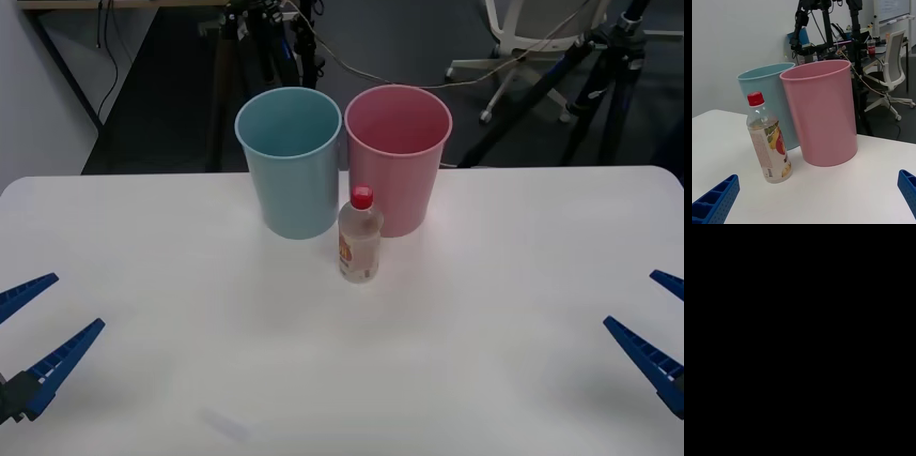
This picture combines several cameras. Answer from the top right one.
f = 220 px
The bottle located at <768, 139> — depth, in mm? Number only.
450
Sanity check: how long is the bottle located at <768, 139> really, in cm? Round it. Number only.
21
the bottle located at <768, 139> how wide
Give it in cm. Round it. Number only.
6
